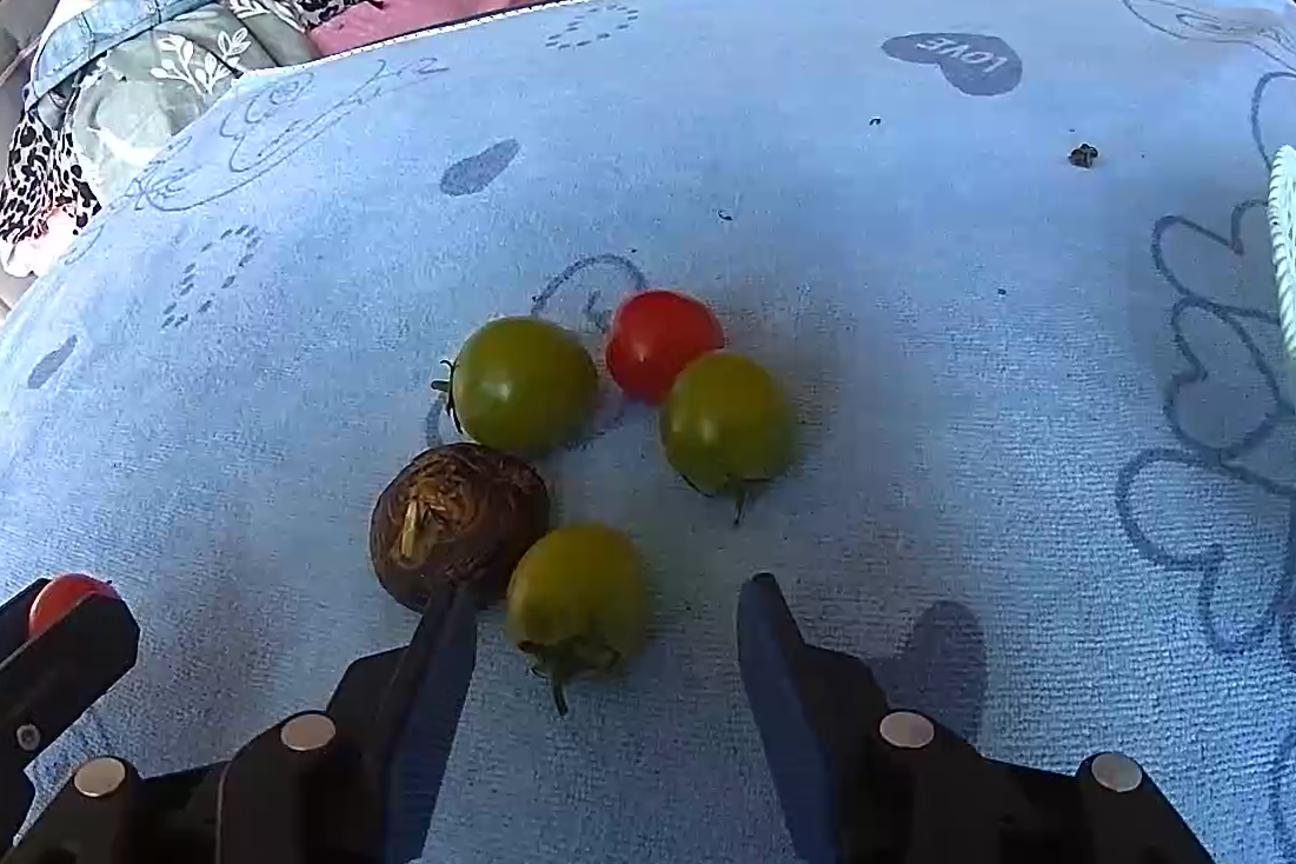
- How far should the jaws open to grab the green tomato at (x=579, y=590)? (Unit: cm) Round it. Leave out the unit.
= 3
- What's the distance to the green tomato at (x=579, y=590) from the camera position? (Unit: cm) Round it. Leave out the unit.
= 13
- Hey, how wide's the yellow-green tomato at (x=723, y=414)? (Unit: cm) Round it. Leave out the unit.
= 3
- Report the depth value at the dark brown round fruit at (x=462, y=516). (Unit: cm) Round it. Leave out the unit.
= 15
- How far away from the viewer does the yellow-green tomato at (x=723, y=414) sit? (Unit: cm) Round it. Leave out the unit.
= 14
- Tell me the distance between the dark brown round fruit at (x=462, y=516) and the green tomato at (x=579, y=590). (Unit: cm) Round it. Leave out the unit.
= 3
